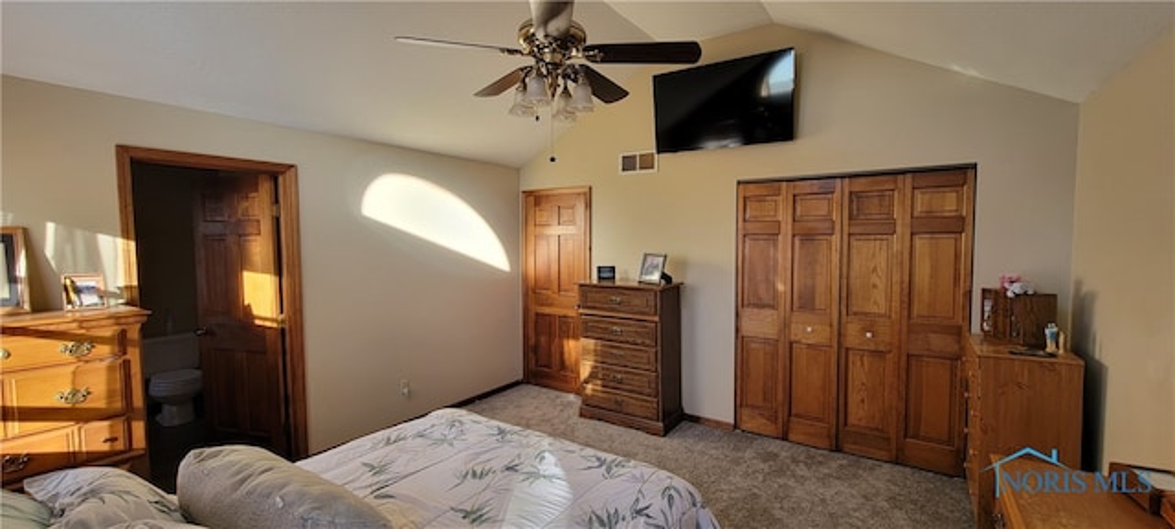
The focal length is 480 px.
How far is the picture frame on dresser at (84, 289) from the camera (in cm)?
229.7
